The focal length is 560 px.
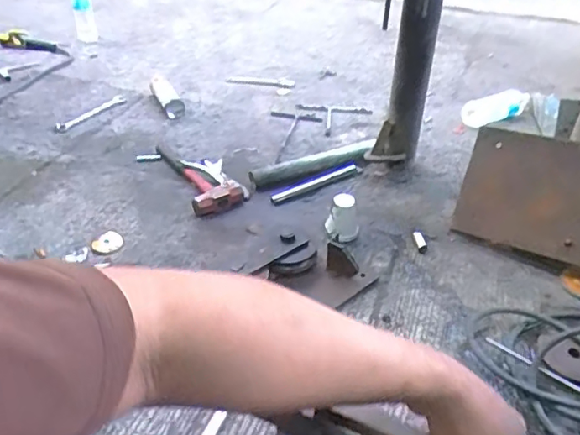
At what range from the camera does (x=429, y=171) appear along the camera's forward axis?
1.524 m

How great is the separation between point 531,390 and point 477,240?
41.1cm

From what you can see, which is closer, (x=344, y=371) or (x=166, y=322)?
(x=166, y=322)

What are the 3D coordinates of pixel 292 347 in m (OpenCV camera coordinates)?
(0.001, 0.077, 0.331)

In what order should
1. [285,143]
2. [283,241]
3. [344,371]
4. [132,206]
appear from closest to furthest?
[344,371] → [283,241] → [132,206] → [285,143]

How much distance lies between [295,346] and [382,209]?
1.104 meters

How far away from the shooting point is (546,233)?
1.228m

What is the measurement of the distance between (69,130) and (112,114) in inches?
5.93

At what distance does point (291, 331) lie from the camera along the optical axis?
1.081ft

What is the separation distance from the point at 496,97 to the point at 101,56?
1534mm

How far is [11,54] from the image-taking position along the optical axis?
2.273 meters

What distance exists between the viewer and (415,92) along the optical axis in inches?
54.75

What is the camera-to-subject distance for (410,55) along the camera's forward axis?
4.308ft

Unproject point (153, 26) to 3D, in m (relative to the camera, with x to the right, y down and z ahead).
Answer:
(-0.664, -0.926, 2.681)

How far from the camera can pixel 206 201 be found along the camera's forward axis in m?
1.382

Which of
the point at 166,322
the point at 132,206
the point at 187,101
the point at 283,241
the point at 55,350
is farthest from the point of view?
the point at 187,101

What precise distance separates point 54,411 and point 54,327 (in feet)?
0.118

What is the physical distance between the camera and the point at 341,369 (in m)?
0.352

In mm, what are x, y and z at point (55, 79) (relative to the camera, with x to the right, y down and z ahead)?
(-909, -536, 2134)

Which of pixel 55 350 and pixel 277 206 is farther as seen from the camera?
pixel 277 206

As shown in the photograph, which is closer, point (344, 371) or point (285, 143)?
point (344, 371)

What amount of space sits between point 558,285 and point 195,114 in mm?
1217

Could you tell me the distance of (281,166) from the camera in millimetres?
1524
